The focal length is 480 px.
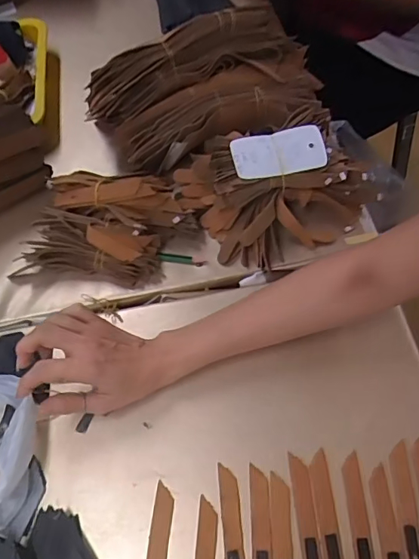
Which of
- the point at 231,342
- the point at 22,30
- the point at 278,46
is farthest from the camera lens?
the point at 22,30

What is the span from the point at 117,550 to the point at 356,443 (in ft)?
0.77

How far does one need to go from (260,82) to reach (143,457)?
1.522 ft

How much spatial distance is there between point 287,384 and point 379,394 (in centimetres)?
8.9

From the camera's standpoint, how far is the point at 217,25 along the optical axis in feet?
2.00

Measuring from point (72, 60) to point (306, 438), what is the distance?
2.133 feet

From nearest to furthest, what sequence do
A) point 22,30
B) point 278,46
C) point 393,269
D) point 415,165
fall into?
point 393,269 < point 278,46 < point 22,30 < point 415,165

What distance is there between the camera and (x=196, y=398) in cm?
47.8

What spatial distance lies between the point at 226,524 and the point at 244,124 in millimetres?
460

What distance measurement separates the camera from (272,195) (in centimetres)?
54.7

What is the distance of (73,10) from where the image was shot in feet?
3.24

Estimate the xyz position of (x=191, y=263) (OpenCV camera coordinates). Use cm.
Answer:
(-2.1, -1.8, 56.0)

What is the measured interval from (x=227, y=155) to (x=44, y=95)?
33.2cm

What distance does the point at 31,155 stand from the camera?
0.57 metres

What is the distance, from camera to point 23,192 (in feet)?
1.98

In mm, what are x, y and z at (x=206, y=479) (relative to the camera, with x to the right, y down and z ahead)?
(-3, 185, 443)

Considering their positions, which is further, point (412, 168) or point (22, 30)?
point (412, 168)

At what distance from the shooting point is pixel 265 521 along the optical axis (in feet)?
1.37

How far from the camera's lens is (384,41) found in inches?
32.60

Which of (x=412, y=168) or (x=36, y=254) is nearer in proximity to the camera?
(x=36, y=254)

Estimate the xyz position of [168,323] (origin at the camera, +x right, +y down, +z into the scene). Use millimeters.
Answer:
(-44, 48, 530)

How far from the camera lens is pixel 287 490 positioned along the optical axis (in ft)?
1.41

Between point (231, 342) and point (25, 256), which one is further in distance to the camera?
point (25, 256)
